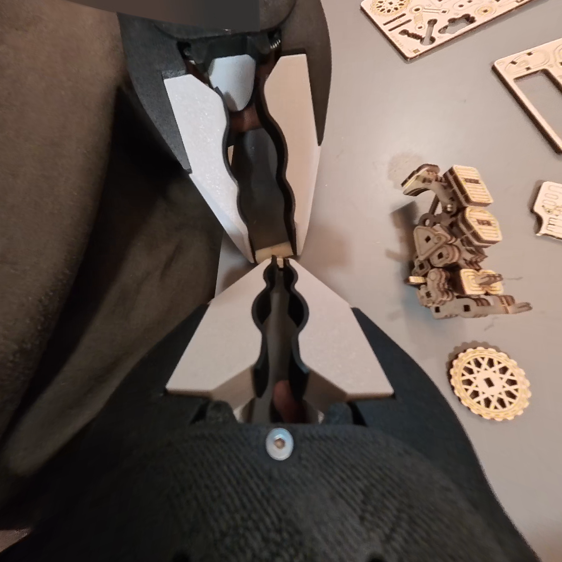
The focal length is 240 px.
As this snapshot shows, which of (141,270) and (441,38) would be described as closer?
(141,270)

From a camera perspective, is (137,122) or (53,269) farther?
(137,122)

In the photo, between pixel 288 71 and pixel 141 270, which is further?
pixel 141 270

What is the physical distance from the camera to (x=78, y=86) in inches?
4.54

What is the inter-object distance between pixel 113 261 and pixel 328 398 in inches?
5.91

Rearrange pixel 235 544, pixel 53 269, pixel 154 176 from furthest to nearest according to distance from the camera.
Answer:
pixel 154 176, pixel 53 269, pixel 235 544

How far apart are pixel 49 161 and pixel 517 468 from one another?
0.838 feet

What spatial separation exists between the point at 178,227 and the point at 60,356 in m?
0.106

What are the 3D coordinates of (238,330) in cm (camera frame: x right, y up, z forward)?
(-1.5, -1.7, 8.3)

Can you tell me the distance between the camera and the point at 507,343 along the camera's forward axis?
0.405 feet

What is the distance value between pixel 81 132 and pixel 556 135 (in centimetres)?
27.1

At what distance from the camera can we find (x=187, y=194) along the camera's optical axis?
0.189 m

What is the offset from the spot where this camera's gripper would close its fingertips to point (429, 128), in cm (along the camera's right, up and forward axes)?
(10.7, 9.5, 1.7)

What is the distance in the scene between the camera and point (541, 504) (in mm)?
104

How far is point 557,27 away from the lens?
0.563ft

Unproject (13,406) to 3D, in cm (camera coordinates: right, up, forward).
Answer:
(-11.4, -5.3, 10.0)

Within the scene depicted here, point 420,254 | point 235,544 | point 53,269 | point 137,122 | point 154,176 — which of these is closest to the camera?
point 235,544

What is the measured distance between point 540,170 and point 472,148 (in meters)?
0.040

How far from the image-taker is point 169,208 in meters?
0.178

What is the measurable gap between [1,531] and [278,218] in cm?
34.7

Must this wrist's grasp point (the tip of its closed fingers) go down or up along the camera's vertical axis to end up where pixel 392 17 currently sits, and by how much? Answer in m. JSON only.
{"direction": "up", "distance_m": 0.214}

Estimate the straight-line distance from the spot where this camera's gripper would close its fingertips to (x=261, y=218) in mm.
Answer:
42

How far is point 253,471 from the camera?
0.046 metres

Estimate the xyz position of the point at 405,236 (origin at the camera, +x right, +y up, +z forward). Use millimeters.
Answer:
(80, 28, 151)

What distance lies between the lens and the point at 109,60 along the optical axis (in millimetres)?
126

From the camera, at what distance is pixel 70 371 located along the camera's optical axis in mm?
138

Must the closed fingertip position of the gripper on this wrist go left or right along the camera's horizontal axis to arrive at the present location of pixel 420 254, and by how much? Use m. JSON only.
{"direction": "right", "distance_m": 0.074}
